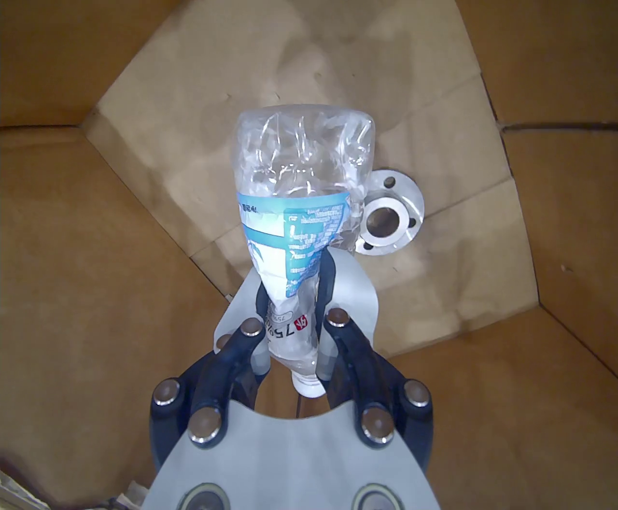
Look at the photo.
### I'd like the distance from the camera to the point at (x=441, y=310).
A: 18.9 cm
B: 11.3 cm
A

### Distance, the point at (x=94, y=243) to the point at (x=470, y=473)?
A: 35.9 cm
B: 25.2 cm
B

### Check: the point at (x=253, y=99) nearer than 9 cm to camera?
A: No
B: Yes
A

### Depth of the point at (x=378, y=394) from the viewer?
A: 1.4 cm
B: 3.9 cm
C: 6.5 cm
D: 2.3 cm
C

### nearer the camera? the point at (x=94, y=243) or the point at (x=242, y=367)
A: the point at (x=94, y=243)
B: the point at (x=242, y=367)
B

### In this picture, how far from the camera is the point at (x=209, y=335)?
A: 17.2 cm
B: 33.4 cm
A

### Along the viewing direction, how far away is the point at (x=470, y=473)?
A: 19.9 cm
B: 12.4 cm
B

